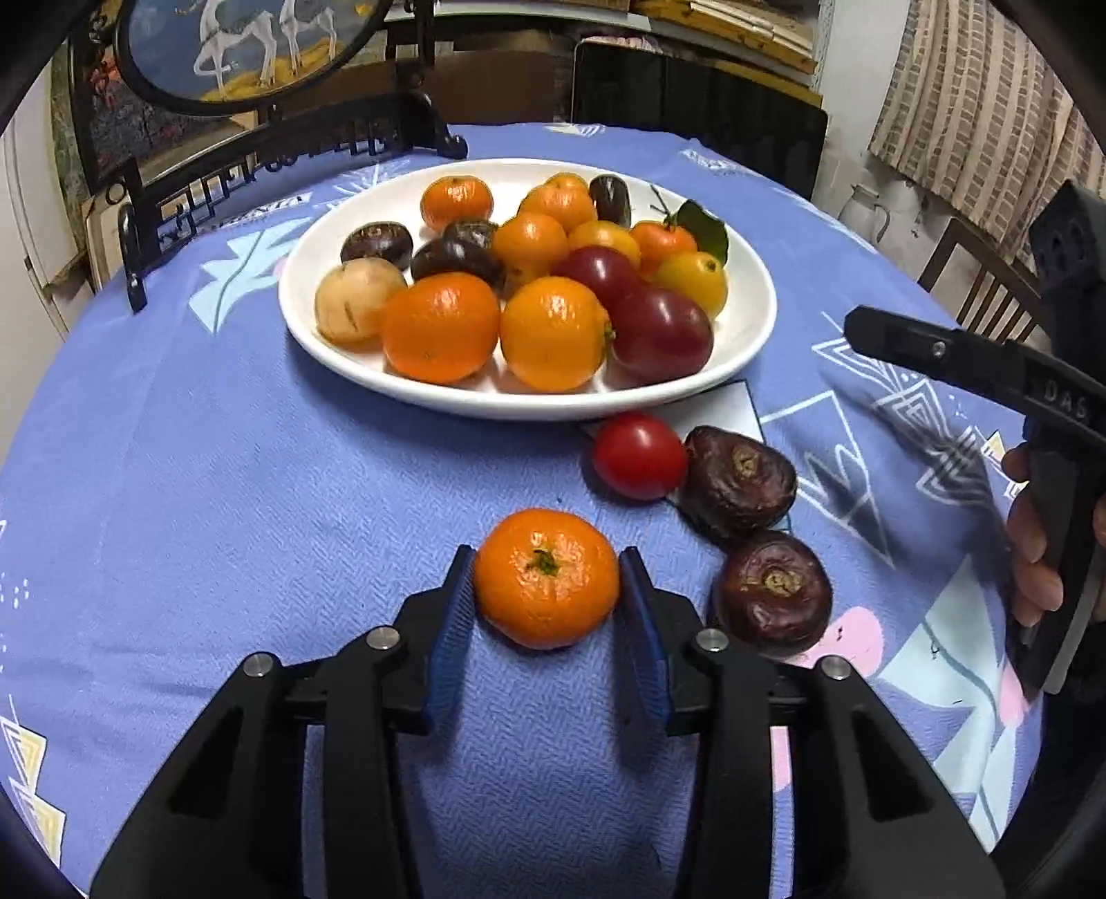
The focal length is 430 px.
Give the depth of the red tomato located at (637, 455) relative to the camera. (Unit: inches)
roughly 5.1 in

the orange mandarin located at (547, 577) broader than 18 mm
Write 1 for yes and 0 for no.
1

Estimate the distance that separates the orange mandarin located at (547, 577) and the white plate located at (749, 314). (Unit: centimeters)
roughly 15.9 cm

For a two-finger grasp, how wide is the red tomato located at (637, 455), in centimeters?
roughly 3.2 cm

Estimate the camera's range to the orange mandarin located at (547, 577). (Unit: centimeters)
roughly 9.9 cm

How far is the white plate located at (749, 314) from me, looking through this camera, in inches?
roughly 7.1 in

